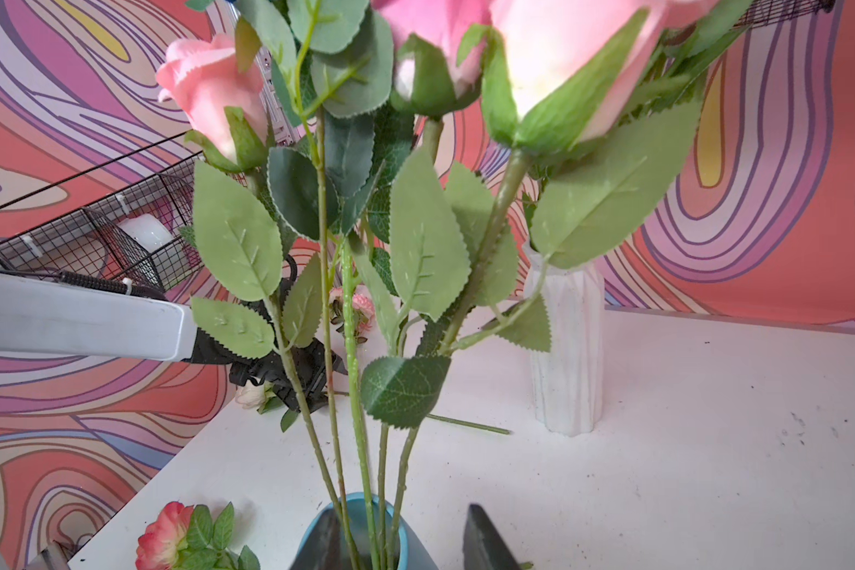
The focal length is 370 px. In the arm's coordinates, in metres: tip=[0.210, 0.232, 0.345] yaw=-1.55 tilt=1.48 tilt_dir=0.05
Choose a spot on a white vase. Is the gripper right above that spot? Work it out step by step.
White vase: pixel (567, 370)
Where the gripper would land: below the image
Offset right in the image ≈ 0.136 m
Offset up in the image ≈ 0.272 m
Image right, in the arm's axes = (cos(yaw), sin(yaw)) = (cos(-1.55), sin(-1.55)) = (0.021, -1.000)
Image up, in the arm's axes = (-sin(yaw), cos(yaw)) = (1.000, 0.021)
Move = offset right * image right + offset up * image up = 0.136 * (0.021, -1.000) + 0.272 * (1.000, 0.021) = (0.275, -0.130) m
Target = tip + move = (0.210, 0.232) + (0.275, -0.130) = (0.485, 0.102) m
Distance to move = sqrt(0.275^2 + (-0.130)^2) = 0.304 m
Lined up (within 0.02 m)? 0.304 >= 0.02, so no
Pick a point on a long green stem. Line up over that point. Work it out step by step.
Long green stem: pixel (520, 161)
Where the gripper would land: below the image
Offset right in the image ≈ 0.054 m
Offset up in the image ≈ 0.069 m
Image right, in the arm's axes = (cos(yaw), sin(yaw)) = (cos(-1.55), sin(-1.55)) = (0.021, -1.000)
Image up, in the arm's axes = (-sin(yaw), cos(yaw)) = (1.000, 0.021)
Move = offset right * image right + offset up * image up = 0.054 * (0.021, -1.000) + 0.069 * (1.000, 0.021) = (0.070, -0.053) m
Target = tip + move = (0.210, 0.232) + (0.070, -0.053) = (0.280, 0.179) m
Distance to move = sqrt(0.070^2 + (-0.053)^2) = 0.088 m
Lined up before moving (within 0.02 m)? 0.088 >= 0.02, so no
